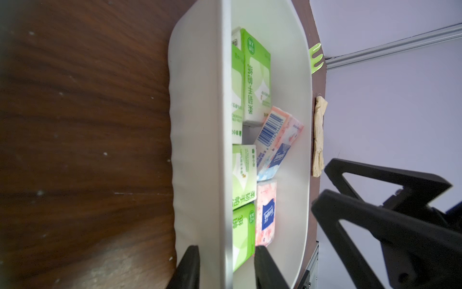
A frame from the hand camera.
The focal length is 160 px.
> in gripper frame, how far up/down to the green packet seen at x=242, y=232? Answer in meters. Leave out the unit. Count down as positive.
+0.036
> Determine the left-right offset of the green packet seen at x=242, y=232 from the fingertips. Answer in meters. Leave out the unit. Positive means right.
+0.010
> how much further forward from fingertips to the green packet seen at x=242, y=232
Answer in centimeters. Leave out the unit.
3.8
